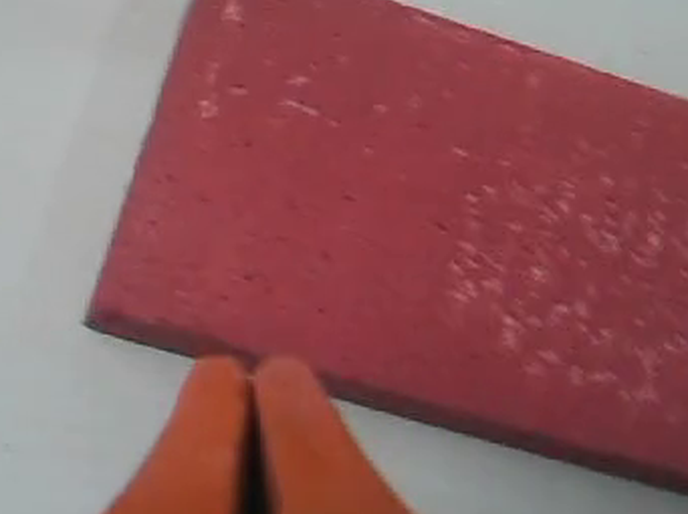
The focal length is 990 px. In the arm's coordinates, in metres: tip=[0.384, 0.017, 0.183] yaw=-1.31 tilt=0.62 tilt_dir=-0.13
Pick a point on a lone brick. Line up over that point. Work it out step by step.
Lone brick: pixel (505, 259)
Where the gripper would land: (74, 405)
Offset right in the picture ≈ 0.123 m
Offset up in the picture ≈ 0.044 m
Picture right, in the arm's axes = (cos(yaw), sin(yaw)) = (cos(-1.31), sin(-1.31)) = (0.258, -0.966)
Picture up, in the arm's axes = (-sin(yaw), cos(yaw)) = (0.966, 0.258)
Move = offset right * picture right + offset up * picture up = 0.123 * (0.258, -0.966) + 0.044 * (0.966, 0.258) = (0.074, -0.107) m
Goal = tip + move = (0.384, 0.017) + (0.074, -0.107) = (0.458, -0.090) m
Distance to move = sqrt(0.074^2 + (-0.107)^2) = 0.130 m
Lined up already (within 0.02 m)? 0.130 >= 0.02, so no
